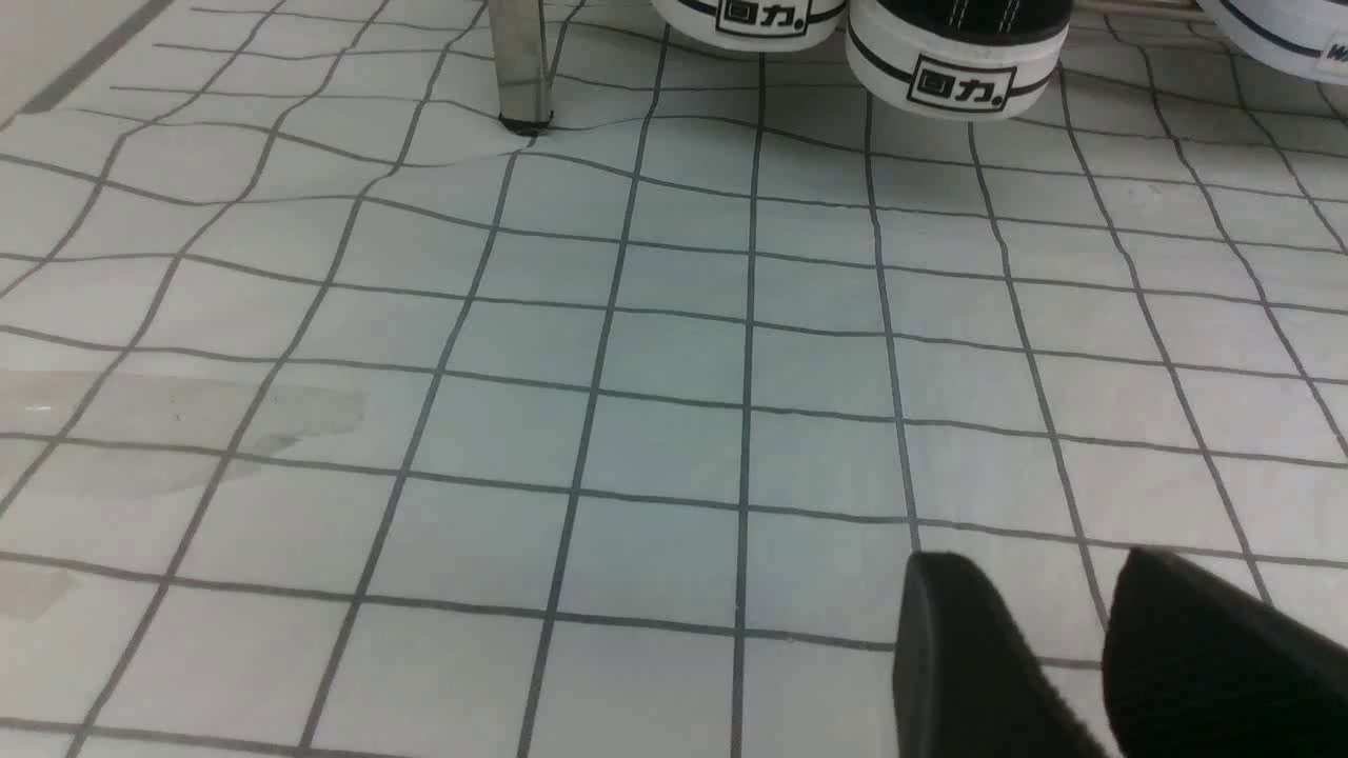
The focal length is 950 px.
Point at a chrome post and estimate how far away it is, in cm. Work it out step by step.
Position in the image: (522, 63)
Opposite edges: (496, 70), (549, 64)
Span in the image = √((549 - 496)² + (70 - 64)²) = 53 px
True span ≈ 2.2 cm
Distance from the camera = focal length · true span / span in the image = 950 · 2.2 / 53 = 39.4 cm
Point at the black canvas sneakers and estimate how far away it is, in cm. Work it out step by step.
Position in the image: (954, 63)
Opposite edges: (848, 61), (1057, 61)
Span in the image = 1057 - 848 = 209 px
True span ≈ 7.3 cm
Distance from the camera = focal length · true span / span in the image = 950 · 7.3 / 209 = 33.2 cm
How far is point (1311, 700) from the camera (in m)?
0.09
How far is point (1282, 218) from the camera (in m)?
0.40
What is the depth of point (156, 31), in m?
0.46
